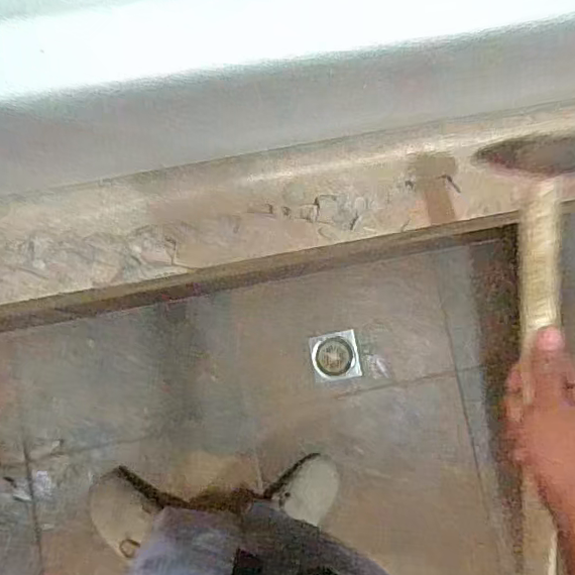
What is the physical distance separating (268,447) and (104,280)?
0.891 metres

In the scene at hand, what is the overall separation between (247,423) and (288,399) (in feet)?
0.332

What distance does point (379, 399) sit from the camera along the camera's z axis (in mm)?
1250

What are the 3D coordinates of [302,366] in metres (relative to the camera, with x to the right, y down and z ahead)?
(0.032, 0.174, 1.265)

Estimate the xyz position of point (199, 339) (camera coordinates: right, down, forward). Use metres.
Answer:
(-0.193, 0.113, 1.256)

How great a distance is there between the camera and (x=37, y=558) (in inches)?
47.05

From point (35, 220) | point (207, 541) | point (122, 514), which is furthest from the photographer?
point (122, 514)

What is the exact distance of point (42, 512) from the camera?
120.8cm

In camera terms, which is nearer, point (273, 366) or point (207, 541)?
point (207, 541)

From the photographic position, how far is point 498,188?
0.458 meters

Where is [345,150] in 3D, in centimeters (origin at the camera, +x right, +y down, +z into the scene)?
(4.6, -10.9, 45.8)

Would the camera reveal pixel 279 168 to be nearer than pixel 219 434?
Yes

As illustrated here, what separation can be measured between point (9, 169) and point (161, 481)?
92.7 cm

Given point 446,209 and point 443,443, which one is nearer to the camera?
point 446,209

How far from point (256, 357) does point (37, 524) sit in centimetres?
57.3

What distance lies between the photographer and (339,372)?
4.121 ft

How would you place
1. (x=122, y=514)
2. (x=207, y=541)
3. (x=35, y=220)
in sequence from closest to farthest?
(x=35, y=220)
(x=207, y=541)
(x=122, y=514)

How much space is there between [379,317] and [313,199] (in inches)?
33.34

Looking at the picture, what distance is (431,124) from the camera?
1.526 ft

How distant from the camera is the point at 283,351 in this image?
1.271 metres

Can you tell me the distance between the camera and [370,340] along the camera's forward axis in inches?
49.82

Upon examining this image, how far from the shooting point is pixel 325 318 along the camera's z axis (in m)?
1.270

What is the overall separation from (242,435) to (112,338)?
1.142 ft
